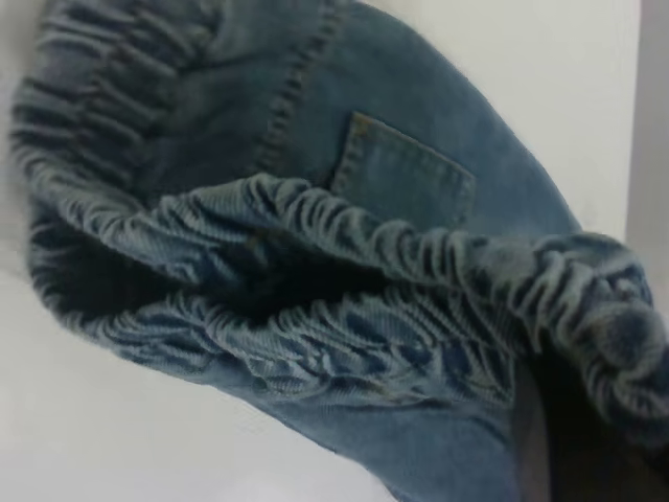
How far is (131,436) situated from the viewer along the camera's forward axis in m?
0.248

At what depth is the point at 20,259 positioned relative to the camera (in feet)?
0.647

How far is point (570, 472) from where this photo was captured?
0.085 meters

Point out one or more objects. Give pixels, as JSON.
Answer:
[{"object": "waistband", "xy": [345, 231]}]

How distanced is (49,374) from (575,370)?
173mm

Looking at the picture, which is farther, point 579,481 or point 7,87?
point 7,87

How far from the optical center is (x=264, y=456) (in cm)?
30.5

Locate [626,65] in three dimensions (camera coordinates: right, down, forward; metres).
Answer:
(0.192, -0.131, 0.436)

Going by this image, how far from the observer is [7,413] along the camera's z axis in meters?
0.211

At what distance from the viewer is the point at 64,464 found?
0.758 feet

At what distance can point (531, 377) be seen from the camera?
11.4cm

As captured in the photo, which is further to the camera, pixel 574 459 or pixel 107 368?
pixel 107 368

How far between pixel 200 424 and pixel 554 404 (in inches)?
7.74

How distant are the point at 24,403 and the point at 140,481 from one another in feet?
0.215

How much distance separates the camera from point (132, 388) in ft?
0.788

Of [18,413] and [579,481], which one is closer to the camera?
[579,481]

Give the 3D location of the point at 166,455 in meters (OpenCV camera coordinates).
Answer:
(-0.071, 0.080, 0.263)

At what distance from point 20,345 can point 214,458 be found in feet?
0.353
